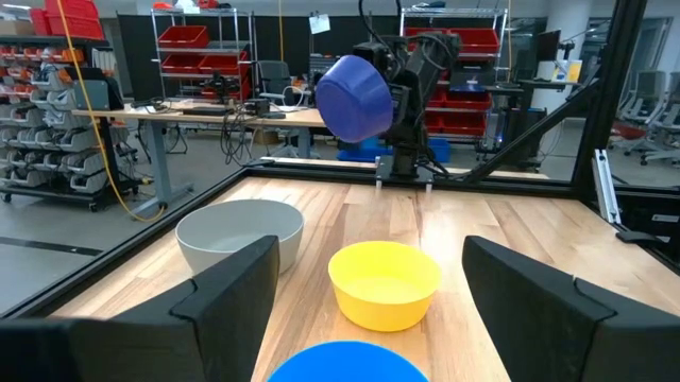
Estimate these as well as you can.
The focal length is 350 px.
Q: to point at the blue bowl at [355, 361] how must the gripper move in left right and up down
A: Left: 0.0 inches; down: 6.0 inches.
Q: For alignment with the grey bowl at [227, 224], would you move the gripper left or right?
A: Left.
Q: Distance the end effector must still advance to draw level with the grey bowl at [227, 224]?
A: 13.6 inches.
Q: In the picture from the camera on the wrist, what's the up/down difference between the yellow bowl at [386, 276] and the gripper's direction line?
A: Down: 7.1 inches.
Q: 2.2 inches forward along the gripper axis — would that still leave it short of the blue bowl at [355, 361]? (Y/N)
A: Y.
